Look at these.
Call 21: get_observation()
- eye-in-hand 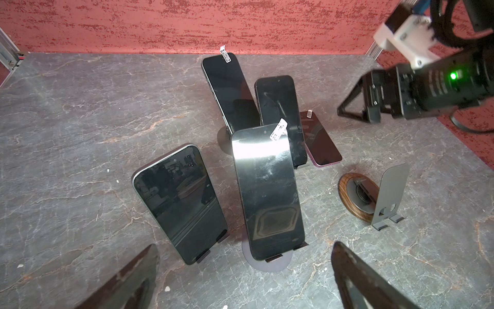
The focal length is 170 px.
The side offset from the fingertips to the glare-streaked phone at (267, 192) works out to 3 cm right.
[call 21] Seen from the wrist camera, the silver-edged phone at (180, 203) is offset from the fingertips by 7 cm left.
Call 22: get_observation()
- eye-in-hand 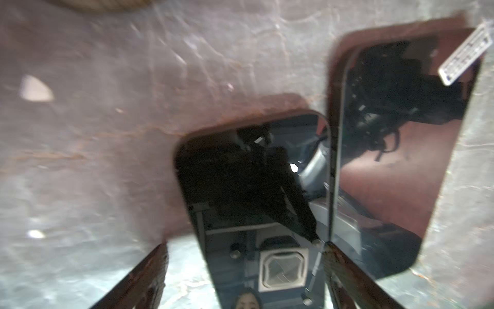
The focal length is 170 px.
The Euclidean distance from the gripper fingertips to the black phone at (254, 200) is 3 cm.
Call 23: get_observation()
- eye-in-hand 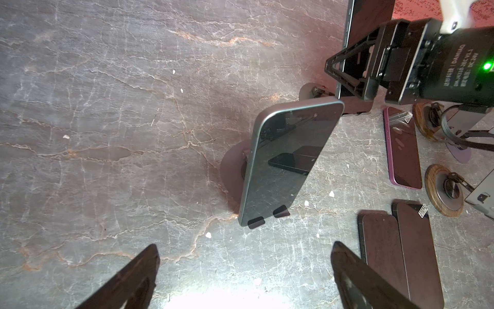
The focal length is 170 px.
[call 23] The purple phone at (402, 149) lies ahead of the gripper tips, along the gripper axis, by 23 cm.
